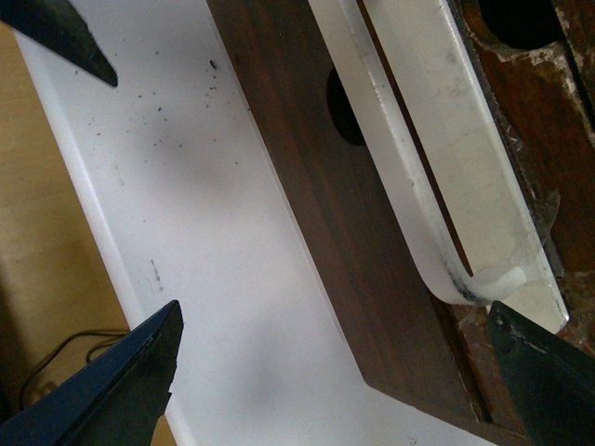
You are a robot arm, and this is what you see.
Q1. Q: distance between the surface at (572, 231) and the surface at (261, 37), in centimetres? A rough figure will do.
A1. 19 centimetres

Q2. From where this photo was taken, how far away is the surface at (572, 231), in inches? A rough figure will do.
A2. 4 inches

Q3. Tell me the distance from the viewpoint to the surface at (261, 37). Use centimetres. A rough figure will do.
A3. 22 centimetres

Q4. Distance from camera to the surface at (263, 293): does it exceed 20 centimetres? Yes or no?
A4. Yes

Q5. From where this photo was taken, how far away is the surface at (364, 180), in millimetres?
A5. 181 millimetres

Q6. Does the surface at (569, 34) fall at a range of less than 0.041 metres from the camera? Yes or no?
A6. No

